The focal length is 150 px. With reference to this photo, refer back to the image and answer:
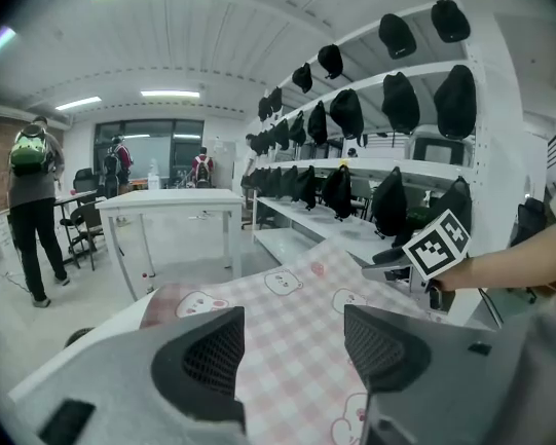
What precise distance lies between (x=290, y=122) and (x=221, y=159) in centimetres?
342.9

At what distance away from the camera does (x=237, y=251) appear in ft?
3.157

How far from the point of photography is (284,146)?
3.940 ft

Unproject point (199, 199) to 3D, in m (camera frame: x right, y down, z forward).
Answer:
(-0.409, -0.121, 0.778)

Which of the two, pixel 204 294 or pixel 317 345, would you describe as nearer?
pixel 317 345

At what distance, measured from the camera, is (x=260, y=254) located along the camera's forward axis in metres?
1.862

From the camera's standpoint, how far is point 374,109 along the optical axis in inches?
29.29

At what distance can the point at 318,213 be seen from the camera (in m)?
1.214

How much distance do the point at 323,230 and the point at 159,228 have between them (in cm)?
262.4

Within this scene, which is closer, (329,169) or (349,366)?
(349,366)

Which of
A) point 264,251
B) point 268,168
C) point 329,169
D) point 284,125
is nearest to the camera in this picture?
point 329,169

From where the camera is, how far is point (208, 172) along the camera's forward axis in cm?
340.2

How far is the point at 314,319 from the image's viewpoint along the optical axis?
0.772 feet

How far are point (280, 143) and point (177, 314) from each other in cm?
128.3

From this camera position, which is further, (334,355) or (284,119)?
(284,119)

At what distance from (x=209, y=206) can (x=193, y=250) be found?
4.155 feet

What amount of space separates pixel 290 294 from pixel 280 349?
12.2cm

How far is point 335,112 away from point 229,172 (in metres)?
4.013

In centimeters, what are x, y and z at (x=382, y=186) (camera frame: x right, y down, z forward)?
(36.9, -13.5, 47.2)

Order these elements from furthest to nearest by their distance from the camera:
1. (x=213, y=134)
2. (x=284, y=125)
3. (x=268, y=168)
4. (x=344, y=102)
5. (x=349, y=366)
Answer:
(x=213, y=134) > (x=268, y=168) > (x=284, y=125) > (x=344, y=102) > (x=349, y=366)

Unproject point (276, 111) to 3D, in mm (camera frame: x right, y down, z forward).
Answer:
(-32, -1068, 1328)

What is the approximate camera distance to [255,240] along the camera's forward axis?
2117mm

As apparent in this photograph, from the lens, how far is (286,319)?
0.772 ft
